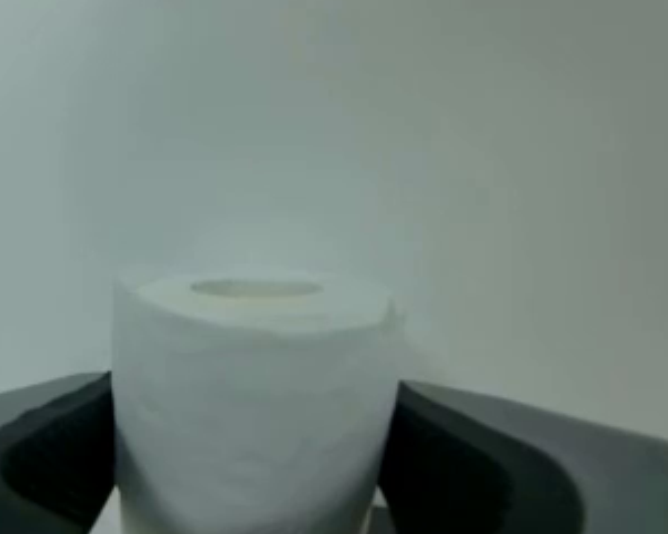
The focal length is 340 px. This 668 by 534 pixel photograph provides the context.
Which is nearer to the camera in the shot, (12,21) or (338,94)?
(338,94)

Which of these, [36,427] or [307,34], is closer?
[36,427]

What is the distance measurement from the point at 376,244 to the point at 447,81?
76mm

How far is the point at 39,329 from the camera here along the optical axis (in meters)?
0.179

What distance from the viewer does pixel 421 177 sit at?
0.138 m

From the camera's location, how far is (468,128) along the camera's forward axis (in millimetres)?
134

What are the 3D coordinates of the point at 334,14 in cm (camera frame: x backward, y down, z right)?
(-13.8, -11.9, 0.6)

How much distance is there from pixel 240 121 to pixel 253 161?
0.022 meters

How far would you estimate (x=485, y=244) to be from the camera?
0.136 metres

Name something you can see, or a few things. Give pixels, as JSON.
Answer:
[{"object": "roll", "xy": [251, 421]}]

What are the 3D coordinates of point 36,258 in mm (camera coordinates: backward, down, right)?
(-176, 0, -203)

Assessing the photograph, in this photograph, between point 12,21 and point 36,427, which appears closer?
point 36,427

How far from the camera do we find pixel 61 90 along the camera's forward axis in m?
0.166

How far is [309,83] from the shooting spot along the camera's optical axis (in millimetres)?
142

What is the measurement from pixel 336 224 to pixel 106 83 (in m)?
0.172

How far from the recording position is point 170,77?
15.3 cm

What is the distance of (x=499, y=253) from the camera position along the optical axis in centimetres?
13.6
